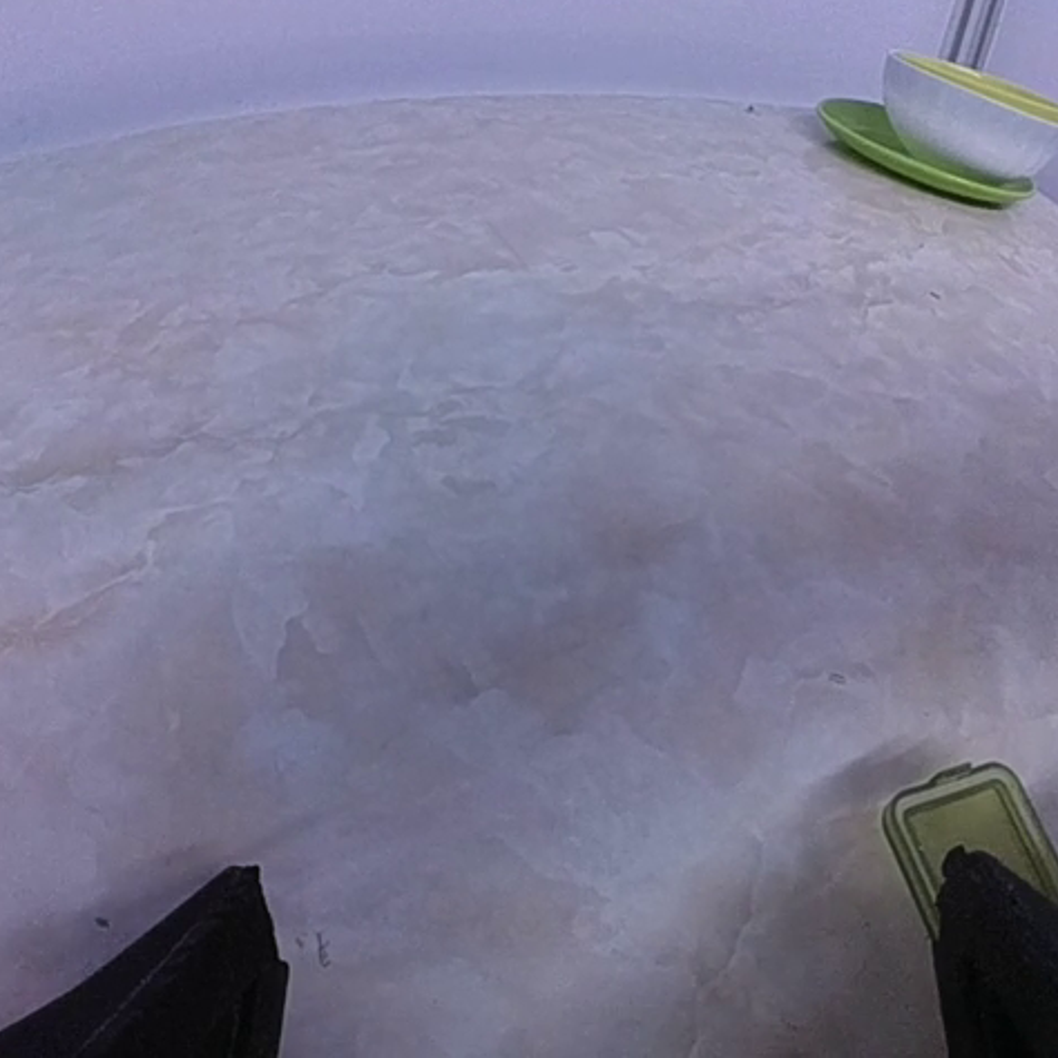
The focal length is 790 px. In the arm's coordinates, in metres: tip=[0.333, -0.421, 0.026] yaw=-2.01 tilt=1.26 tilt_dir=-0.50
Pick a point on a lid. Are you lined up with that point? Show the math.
Lid: at (967, 806)
Spot straight below the gripper: (582, 952)
Offset right in the picture: about 0.060 m
Offset up in the picture: about 0.016 m
Picture right, in the arm's axes = (cos(yaw), sin(yaw)) = (cos(-2.01), sin(-2.01)) = (-0.425, -0.905)
Picture up, in the arm's axes = (-sin(yaw), cos(yaw)) = (0.905, -0.425)
Move = offset right * picture right + offset up * picture up = 0.060 * (-0.425, -0.905) + 0.016 * (0.905, -0.425) = (-0.011, -0.061) m
Target = tip + move = (0.333, -0.421) + (-0.011, -0.061) = (0.322, -0.482) m
Distance to move = sqrt((-0.011)^2 + (-0.061)^2) = 0.062 m
Lined up (within 0.02 m)? 0.062 >= 0.02, so no
